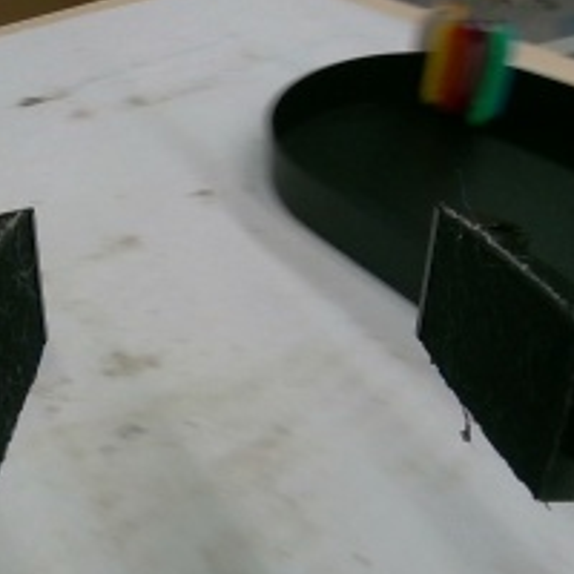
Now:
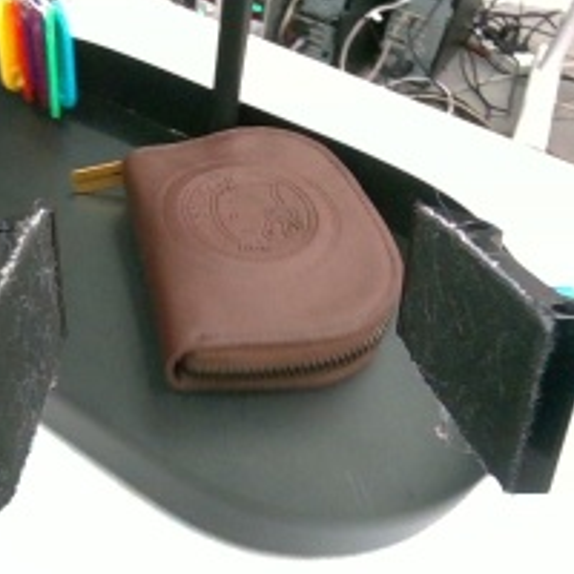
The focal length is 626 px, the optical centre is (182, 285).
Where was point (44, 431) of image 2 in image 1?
hidden
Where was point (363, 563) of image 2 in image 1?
out of view
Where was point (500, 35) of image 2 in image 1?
out of view
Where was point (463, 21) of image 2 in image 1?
out of view
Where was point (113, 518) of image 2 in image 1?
hidden
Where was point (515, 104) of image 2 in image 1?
out of view
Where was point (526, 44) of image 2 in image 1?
out of view
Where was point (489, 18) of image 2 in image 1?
out of view
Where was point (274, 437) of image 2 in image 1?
out of view
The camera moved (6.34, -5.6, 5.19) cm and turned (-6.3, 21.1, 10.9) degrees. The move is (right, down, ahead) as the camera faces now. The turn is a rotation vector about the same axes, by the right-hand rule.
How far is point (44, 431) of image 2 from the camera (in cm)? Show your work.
Match in image 1: hidden, so can't triangulate
Depth: about 19.6 cm
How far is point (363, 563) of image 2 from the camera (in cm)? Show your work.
Match in image 1: out of view, so can't triangulate
Depth: about 17.4 cm
